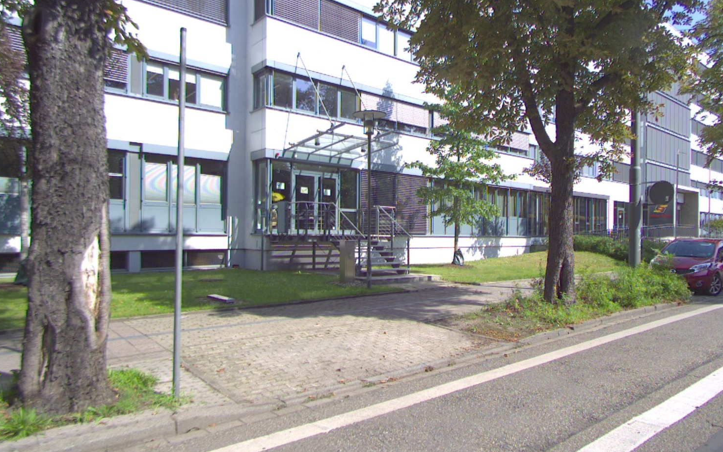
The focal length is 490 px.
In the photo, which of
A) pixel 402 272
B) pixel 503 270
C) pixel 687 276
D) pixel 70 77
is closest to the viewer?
pixel 70 77

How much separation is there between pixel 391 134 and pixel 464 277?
26.1 ft

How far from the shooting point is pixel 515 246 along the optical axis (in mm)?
26387

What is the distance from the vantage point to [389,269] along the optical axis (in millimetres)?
16529

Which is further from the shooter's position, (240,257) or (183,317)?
(240,257)

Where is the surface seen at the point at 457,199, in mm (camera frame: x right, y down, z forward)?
(3686, -998, 18611)

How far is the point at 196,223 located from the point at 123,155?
3116 millimetres

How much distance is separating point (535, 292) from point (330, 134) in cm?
1089

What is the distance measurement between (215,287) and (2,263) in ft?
75.0

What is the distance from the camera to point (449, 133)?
1835 cm

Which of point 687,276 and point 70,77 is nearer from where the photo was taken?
point 70,77

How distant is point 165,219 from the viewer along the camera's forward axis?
16668 mm

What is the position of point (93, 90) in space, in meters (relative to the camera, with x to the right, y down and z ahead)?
(-2.25, -1.10, 4.17)

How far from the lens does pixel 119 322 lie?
7.93 metres

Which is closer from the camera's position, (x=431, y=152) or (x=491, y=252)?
(x=431, y=152)

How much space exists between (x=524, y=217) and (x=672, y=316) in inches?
737

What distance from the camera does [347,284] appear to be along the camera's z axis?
41.9 feet

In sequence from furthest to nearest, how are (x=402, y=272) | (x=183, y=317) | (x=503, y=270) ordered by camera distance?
(x=503, y=270) > (x=402, y=272) > (x=183, y=317)

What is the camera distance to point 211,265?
57.7 feet

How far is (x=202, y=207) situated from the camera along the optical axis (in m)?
17.5

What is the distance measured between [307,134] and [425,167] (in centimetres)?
466

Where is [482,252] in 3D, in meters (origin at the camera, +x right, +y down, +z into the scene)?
(6.13, 1.27, 24.56)

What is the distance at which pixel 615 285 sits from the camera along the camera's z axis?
11310 millimetres
